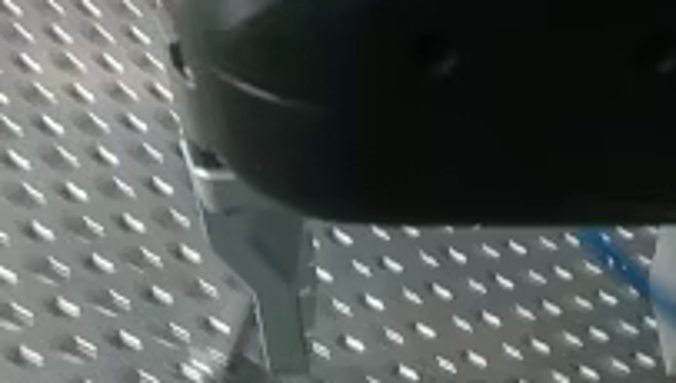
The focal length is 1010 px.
Query: Could you work out the distance between the surface at (194, 361) and the surface at (18, 291)?
(A) 118 millimeters
(B) 256 millimeters
(C) 55 millimeters
(D) 552 millimeters
Result: C
Query: Give an estimate of the distance between the surface at (584, 364) and the surface at (631, 371). Report lengths in mm. A rough figure will do.
Result: 19 millimeters
Query: Quick one: depth of the surface at (148, 301)?
(A) 184 millimeters
(B) 106 millimeters
(C) 319 millimeters
(D) 61 millimeters
Result: C
Query: Check whether the distance from the camera to the surface at (584, 364) is below 810 millimeters.
(A) Yes
(B) No
Result: A
Query: Checking: how far is the surface at (111, 18) from the surface at (487, 374)?
(A) 119 millimeters
(B) 193 millimeters
Result: B
